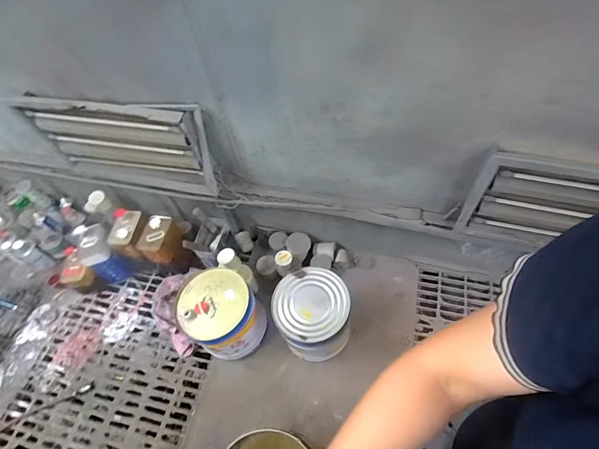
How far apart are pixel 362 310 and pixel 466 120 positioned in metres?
1.022

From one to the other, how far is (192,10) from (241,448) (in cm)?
132.8

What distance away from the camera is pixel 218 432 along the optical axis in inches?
59.88

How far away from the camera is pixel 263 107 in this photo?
1.193 metres

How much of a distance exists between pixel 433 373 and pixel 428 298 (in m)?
1.497

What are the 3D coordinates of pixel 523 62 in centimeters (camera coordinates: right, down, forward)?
(56.2, -40.5, 84.4)

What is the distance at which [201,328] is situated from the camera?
1344 millimetres

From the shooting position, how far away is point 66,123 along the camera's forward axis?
1431 mm

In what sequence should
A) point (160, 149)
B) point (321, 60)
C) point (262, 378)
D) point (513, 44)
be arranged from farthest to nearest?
point (262, 378) → point (160, 149) → point (321, 60) → point (513, 44)

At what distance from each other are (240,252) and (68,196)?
3.685 ft

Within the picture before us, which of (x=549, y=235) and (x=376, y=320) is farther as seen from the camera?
(x=376, y=320)

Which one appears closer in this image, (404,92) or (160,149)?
(404,92)

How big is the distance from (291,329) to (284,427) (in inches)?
22.13

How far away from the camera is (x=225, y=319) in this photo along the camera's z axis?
53.90 inches

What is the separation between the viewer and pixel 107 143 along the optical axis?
1.486 m

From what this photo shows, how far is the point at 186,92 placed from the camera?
1251mm

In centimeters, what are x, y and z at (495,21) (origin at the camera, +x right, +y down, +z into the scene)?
(44.4, -45.9, 76.6)

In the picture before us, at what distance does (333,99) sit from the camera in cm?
107.4

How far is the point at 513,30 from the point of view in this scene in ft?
2.545

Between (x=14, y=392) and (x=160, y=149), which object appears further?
(x=14, y=392)

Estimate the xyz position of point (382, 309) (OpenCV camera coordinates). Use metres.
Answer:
(0.416, 0.423, 1.717)

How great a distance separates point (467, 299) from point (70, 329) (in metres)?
2.019

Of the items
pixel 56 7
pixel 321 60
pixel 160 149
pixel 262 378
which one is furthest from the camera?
pixel 262 378
